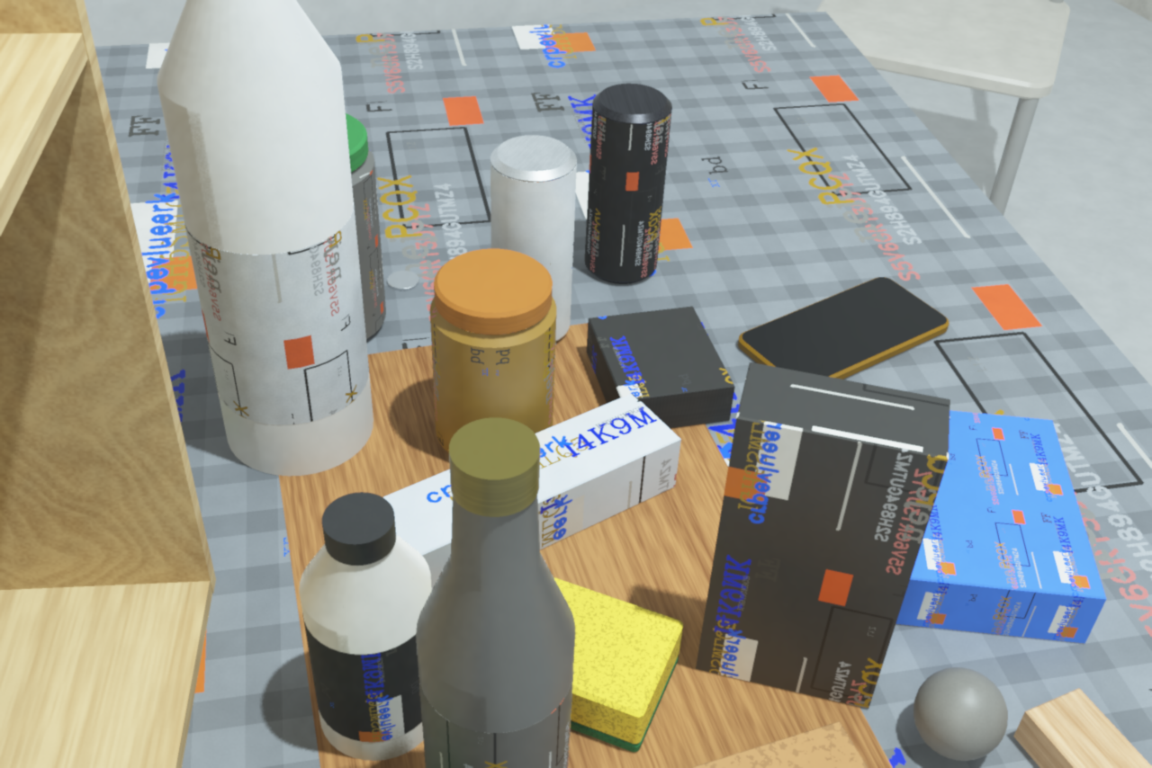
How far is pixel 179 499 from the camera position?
0.598 meters

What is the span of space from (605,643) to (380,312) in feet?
1.036

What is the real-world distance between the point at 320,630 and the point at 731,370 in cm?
37.4

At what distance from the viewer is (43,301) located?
517 millimetres

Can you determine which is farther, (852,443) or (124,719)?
(124,719)

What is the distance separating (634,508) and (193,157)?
30.6 centimetres

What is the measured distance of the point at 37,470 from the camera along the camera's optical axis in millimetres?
578

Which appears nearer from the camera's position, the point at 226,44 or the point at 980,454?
the point at 226,44

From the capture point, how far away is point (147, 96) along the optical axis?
3.503 feet

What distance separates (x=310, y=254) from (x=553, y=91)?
533 mm

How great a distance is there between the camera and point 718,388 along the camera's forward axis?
74.4 centimetres

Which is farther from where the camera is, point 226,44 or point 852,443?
point 226,44

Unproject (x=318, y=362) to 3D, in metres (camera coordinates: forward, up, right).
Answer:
(0.668, 0.012, -0.141)

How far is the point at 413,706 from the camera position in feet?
1.827

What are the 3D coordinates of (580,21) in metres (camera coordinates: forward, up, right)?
(3.298, 0.982, 0.013)

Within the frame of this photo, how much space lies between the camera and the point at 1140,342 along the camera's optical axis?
2.274m

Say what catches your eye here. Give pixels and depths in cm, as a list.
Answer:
- coin (403, 281): 86.5 cm
- phone (846, 331): 82.9 cm

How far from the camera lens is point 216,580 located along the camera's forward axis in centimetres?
65.1
